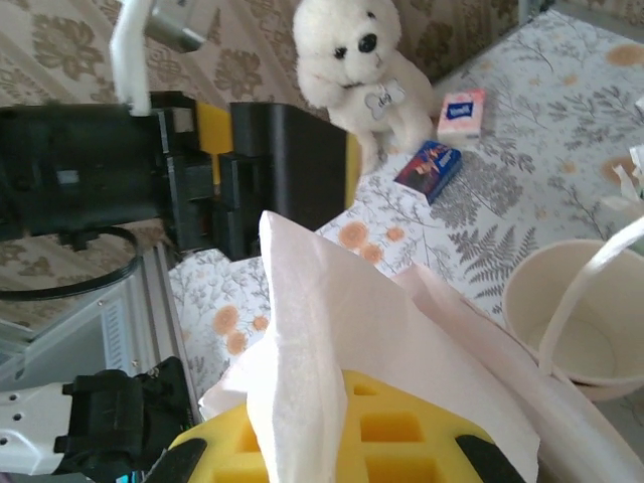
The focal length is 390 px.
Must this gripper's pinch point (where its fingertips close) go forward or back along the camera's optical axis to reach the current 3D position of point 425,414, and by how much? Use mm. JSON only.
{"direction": "back", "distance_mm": 24}

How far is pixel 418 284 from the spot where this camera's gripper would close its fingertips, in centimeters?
7.6

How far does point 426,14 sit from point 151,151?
551 millimetres

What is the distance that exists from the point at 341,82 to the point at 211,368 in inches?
15.19

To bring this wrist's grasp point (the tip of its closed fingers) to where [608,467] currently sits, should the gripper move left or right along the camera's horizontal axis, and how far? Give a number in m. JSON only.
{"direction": "right", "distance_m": 0.088}

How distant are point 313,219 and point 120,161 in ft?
0.279

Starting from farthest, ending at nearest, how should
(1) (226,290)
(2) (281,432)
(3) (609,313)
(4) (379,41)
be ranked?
1. (1) (226,290)
2. (4) (379,41)
3. (3) (609,313)
4. (2) (281,432)

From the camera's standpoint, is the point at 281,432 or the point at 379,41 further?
the point at 379,41

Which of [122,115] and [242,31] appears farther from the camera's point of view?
[242,31]

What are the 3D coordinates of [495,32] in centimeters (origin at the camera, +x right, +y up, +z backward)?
(28.5, 34.9, -65.0)

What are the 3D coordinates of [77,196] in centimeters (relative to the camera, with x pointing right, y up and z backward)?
(-10.1, 1.8, -16.0)

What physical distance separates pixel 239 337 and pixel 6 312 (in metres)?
0.409

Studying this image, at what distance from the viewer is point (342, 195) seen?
0.590 feet

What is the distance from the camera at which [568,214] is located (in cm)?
41.2

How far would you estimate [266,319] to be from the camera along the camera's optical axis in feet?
1.634

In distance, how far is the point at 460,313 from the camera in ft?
0.489

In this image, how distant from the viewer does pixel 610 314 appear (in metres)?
0.266

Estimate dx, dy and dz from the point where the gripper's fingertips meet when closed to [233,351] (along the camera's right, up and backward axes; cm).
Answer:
(-11.5, -10.3, -39.9)

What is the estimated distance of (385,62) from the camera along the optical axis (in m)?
0.438

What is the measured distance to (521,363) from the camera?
136mm

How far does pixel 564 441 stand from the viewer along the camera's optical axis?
0.129m

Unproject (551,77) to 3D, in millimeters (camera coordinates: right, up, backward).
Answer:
(298, 215, -511)

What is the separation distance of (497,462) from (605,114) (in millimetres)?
533

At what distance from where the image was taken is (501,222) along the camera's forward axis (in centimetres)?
43.7

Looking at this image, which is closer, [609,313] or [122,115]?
[122,115]

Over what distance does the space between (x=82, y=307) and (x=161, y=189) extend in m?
0.599

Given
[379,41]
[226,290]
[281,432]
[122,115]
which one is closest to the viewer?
[281,432]
